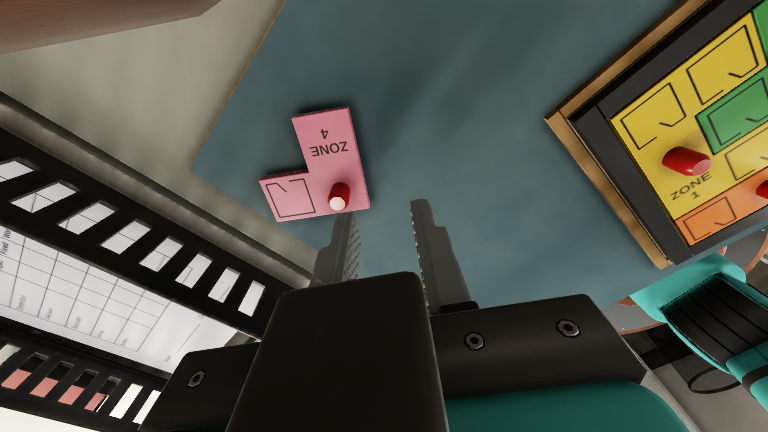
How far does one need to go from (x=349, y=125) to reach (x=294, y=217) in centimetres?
8.1

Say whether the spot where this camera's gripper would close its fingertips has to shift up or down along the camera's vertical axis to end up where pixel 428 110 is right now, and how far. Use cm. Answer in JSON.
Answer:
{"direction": "up", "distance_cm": 6.9}

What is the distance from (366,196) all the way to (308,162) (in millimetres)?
46

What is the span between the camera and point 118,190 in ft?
0.706

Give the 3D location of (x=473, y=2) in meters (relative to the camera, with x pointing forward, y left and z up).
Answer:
(0.146, -0.047, 0.113)

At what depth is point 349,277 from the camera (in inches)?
4.84

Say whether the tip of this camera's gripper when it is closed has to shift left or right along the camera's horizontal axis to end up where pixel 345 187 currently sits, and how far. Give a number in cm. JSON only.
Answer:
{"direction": "left", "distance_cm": 2.7}

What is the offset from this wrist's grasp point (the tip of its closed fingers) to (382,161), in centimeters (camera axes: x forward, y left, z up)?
(3.3, 0.1, 4.0)

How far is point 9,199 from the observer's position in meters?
0.163

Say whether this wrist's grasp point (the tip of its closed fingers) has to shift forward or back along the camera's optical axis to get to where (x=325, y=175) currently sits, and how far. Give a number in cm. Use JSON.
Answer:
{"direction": "forward", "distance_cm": 3.0}

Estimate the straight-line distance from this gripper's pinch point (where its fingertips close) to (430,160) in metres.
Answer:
0.062

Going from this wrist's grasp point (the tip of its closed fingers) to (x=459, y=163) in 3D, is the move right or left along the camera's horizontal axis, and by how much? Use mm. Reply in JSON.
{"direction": "right", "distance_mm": 52}

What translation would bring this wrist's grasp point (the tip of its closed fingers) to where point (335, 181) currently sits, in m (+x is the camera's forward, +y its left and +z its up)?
(0.032, 0.034, 0.026)

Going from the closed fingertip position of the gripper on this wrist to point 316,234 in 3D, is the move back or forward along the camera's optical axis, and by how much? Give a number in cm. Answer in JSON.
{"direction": "forward", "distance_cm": 6.6}

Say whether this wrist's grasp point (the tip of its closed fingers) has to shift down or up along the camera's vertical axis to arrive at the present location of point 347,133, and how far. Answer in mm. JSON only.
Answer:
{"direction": "up", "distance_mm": 54}

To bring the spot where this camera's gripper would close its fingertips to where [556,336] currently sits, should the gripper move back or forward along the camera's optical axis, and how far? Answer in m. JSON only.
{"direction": "back", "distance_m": 0.098}

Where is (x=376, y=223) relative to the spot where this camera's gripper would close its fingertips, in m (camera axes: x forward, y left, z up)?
(0.061, 0.006, -0.003)

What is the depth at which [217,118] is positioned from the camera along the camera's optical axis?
0.178m

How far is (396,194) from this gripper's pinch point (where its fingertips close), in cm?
5.2

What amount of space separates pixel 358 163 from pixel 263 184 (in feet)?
0.223
